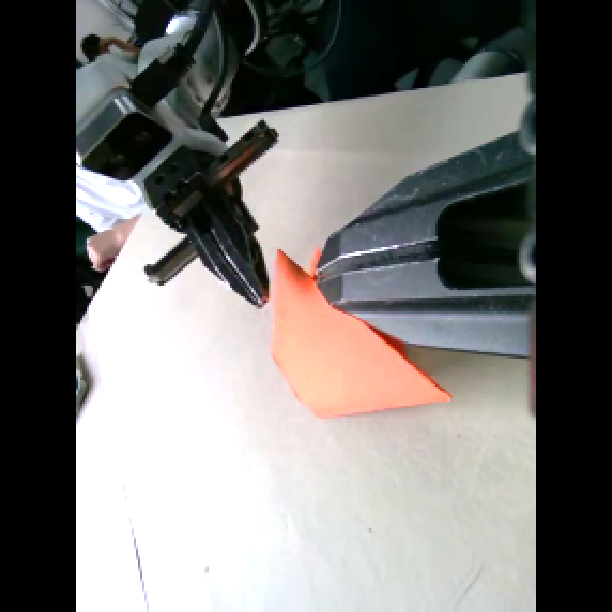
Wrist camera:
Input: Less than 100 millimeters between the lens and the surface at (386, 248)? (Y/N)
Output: Y
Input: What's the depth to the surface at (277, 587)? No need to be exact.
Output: 195 millimeters
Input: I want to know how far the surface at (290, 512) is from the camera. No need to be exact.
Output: 208 millimeters
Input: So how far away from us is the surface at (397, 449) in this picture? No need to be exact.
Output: 177 millimeters
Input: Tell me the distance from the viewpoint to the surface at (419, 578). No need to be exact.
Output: 151 millimeters
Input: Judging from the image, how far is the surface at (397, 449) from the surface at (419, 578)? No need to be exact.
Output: 51 millimeters
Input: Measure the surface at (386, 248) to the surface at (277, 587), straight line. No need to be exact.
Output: 206 millimeters
